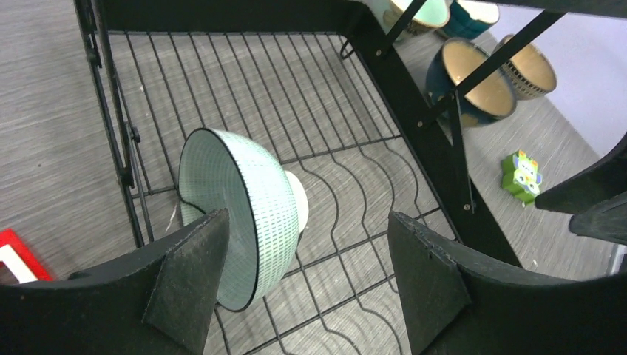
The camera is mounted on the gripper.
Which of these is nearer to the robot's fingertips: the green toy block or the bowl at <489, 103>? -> the bowl
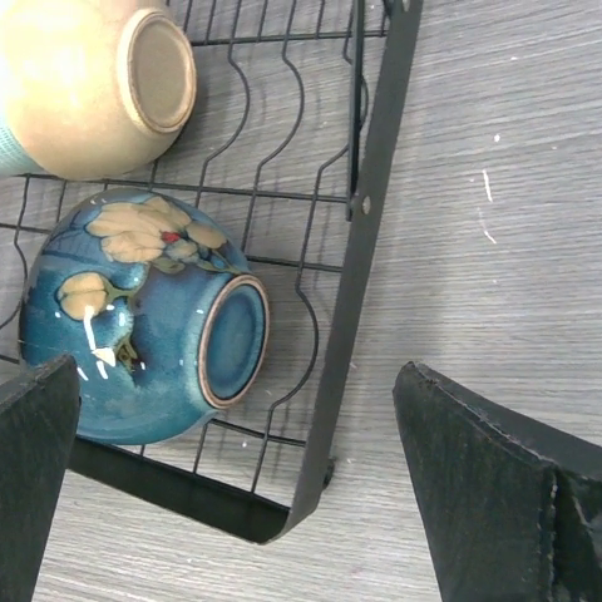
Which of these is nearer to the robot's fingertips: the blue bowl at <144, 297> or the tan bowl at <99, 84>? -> the blue bowl
